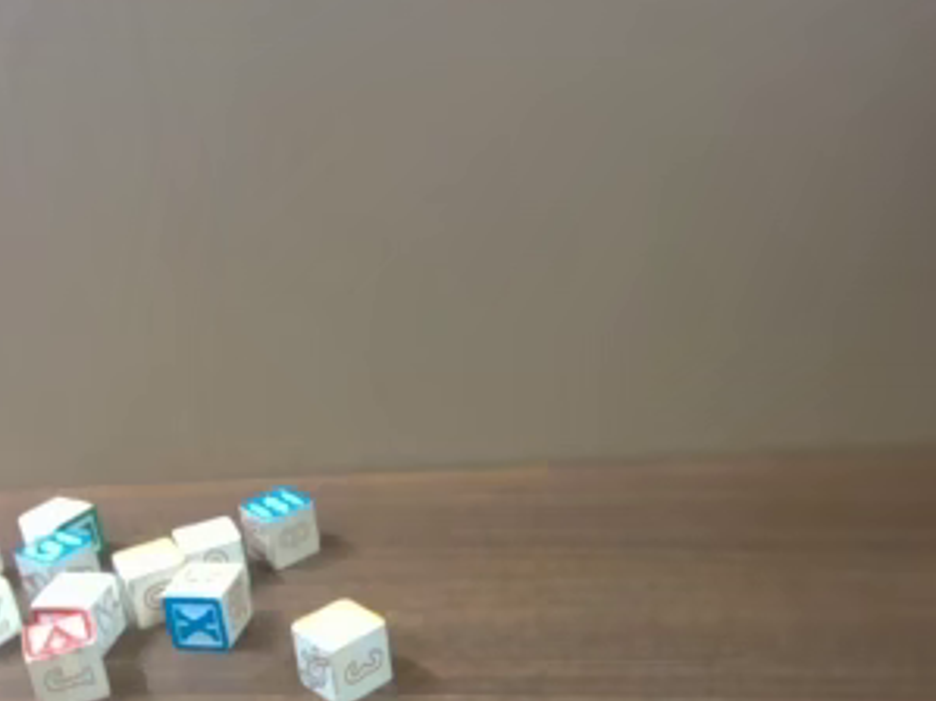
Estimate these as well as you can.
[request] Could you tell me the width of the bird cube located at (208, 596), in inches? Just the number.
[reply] 1.5
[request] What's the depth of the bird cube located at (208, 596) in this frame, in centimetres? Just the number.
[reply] 45.7
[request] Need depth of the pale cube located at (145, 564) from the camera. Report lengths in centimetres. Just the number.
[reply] 48.6
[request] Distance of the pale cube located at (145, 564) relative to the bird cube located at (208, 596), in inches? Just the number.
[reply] 1.9
